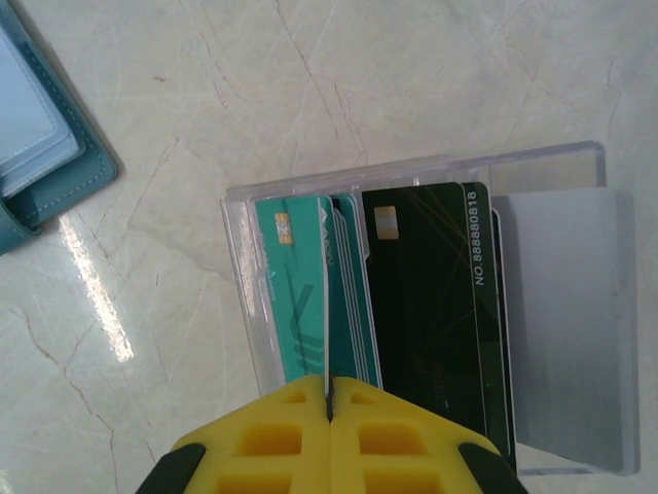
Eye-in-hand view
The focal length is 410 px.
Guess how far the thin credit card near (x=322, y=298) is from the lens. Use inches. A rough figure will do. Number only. 5
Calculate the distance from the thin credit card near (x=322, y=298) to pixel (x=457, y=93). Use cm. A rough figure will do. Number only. 10
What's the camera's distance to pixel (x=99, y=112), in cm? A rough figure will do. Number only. 16
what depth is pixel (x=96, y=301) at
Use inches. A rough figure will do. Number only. 7
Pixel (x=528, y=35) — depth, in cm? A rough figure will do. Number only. 16
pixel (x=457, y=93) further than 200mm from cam no
